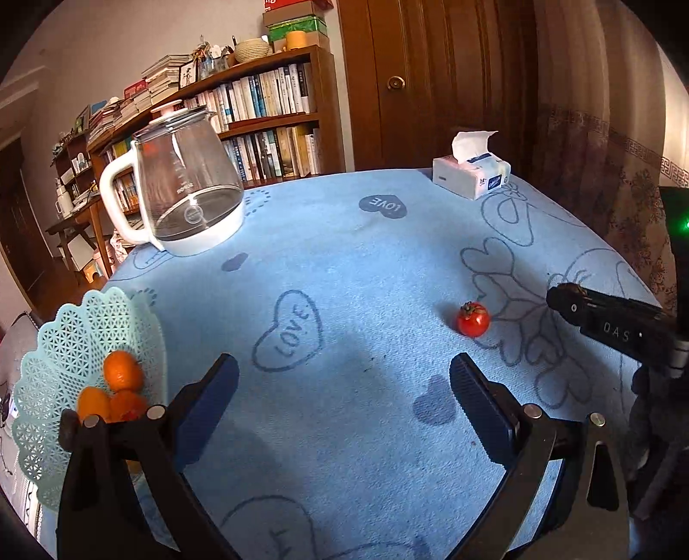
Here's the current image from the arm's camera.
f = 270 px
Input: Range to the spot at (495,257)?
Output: 25.6 centimeters
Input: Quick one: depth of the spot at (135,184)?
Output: 25.8 centimeters
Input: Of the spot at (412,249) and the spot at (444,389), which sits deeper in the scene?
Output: The spot at (412,249)
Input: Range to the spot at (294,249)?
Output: 29.7 centimeters
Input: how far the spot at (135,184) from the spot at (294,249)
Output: 24.4 centimeters
